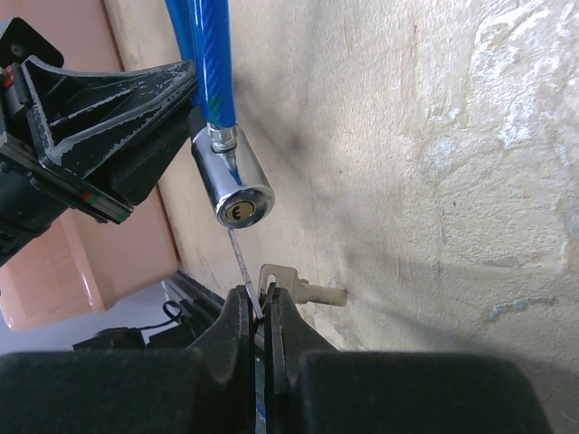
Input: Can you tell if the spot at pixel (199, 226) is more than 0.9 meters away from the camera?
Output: No.
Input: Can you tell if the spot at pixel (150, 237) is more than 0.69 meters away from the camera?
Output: No.
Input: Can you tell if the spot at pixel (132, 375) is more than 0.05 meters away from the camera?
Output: No.
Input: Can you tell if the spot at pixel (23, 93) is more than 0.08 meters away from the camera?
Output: Yes.
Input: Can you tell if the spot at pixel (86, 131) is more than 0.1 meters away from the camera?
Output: Yes.
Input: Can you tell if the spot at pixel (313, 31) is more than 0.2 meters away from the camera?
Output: No.
